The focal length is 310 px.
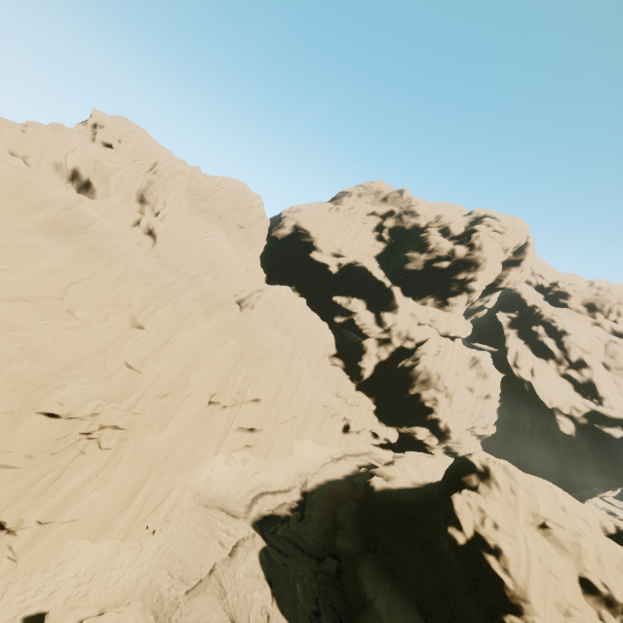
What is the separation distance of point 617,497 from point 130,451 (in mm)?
92438

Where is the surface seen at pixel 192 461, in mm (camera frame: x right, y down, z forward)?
(-8540, 10781, 22433)

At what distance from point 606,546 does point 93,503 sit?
2496 centimetres

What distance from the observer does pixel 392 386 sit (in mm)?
42158

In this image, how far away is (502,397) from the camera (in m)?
47.6

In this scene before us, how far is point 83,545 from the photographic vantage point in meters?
15.1

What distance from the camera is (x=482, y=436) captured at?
45.6 meters

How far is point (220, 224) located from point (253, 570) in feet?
126

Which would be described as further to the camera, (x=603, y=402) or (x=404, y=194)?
(x=404, y=194)

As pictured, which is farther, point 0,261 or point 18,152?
point 18,152

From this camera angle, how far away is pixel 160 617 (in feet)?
45.5

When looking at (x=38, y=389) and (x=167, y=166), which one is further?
(x=167, y=166)

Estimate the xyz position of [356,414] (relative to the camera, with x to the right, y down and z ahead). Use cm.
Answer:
(570, 1309, 3960)

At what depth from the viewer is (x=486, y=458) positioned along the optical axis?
688 inches

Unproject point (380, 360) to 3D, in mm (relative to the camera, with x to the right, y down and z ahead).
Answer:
(9362, 6564, 42149)

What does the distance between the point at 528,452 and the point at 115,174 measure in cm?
6372

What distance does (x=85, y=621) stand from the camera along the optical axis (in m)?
11.5

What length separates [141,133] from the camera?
46012 mm

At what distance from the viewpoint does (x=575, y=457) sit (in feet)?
140

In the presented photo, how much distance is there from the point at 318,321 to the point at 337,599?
30.9 metres

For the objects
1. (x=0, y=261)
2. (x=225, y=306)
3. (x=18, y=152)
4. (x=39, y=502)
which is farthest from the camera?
(x=18, y=152)

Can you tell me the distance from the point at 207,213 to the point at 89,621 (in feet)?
126

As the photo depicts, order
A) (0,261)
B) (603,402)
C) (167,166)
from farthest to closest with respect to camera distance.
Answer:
1. (603,402)
2. (167,166)
3. (0,261)
